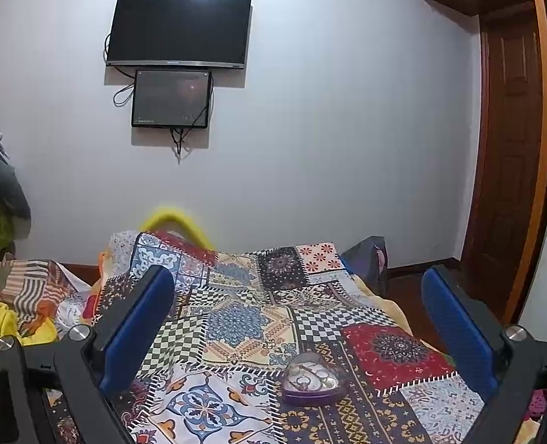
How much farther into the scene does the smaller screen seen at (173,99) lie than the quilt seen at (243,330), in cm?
Just about 80.6 cm.

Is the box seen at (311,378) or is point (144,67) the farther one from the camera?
Point (144,67), I'd say.

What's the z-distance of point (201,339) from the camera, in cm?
52.4 cm from the camera.

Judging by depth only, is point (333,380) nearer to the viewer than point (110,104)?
Yes.

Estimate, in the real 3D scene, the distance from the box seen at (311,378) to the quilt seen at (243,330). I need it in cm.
Best guess: 17.1 cm.

